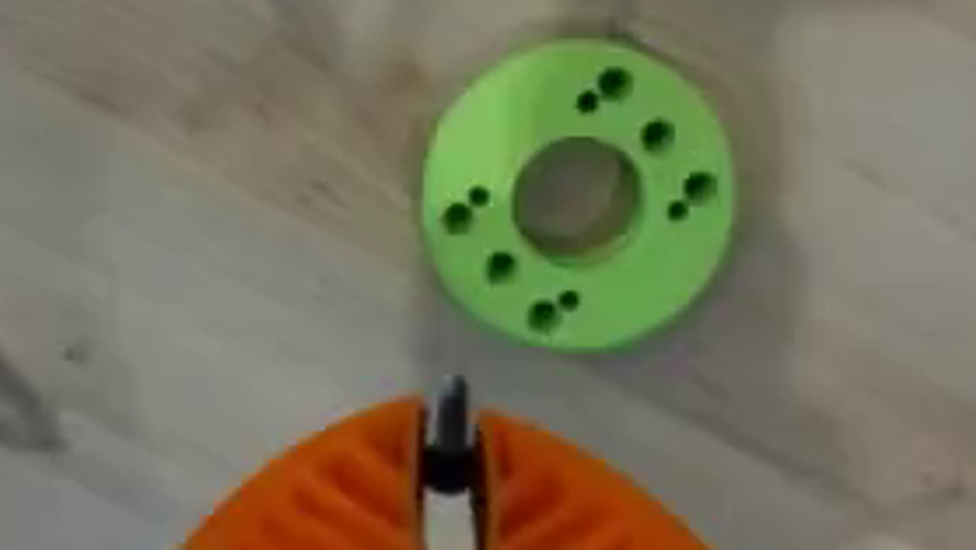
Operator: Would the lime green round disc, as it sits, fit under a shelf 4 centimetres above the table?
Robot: Yes.
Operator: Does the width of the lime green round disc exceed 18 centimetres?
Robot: No.
